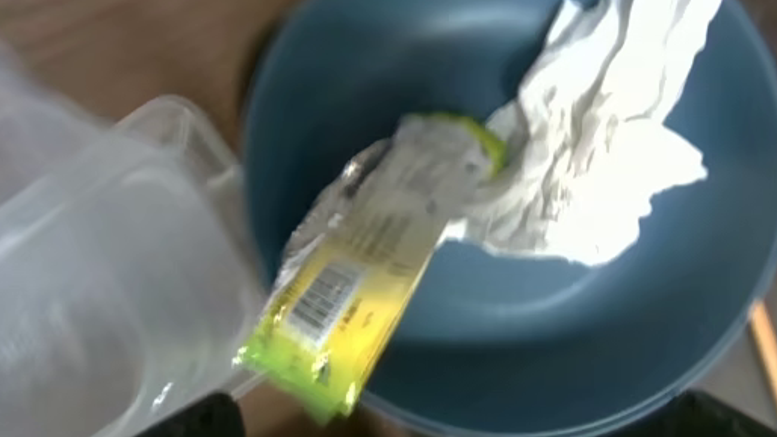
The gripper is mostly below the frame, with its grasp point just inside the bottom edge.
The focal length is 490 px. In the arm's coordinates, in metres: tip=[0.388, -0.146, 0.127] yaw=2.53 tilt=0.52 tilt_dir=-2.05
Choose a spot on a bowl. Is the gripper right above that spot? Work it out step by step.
Bowl: pixel (544, 348)
Where the gripper would land: (471, 336)
Error right in the image ≈ 0.033 m
Error up in the image ≈ -0.005 m
Image right, in the arm's axes = (cos(yaw), sin(yaw)) = (cos(2.53), sin(2.53)) = (-0.819, 0.574)
Image up, in the arm's axes = (-sin(yaw), cos(yaw)) = (-0.574, -0.819)
Move = error right × image right + error up × image up = 0.033 × (-0.819, 0.574) + (-0.005) × (-0.574, -0.819) = (-0.024, 0.023) m
New position = tip + move = (0.388, -0.146) + (-0.024, 0.023) = (0.364, -0.123) m
Distance to move = √((-0.024)² + 0.023²) = 0.033 m
Lined up (within 0.02 m)? 0.033 ≥ 0.02, so no
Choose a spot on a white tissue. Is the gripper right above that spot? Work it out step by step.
White tissue: pixel (597, 154)
Where the gripper would land: (471, 336)
Error right in the image ≈ 0.050 m
Error up in the image ≈ 0.075 m
Image right, in the arm's axes = (cos(yaw), sin(yaw)) = (cos(2.53), sin(2.53)) = (-0.819, 0.574)
Image up, in the arm's axes = (-sin(yaw), cos(yaw)) = (-0.574, -0.819)
Move = error right × image right + error up × image up = 0.050 × (-0.819, 0.574) + 0.075 × (-0.574, -0.819) = (-0.084, -0.033) m
New position = tip + move = (0.388, -0.146) + (-0.084, -0.033) = (0.304, -0.179) m
Distance to move = √((-0.084)² + (-0.033)²) = 0.090 m
Lined up (within 0.02 m)? 0.090 ≥ 0.02, so no
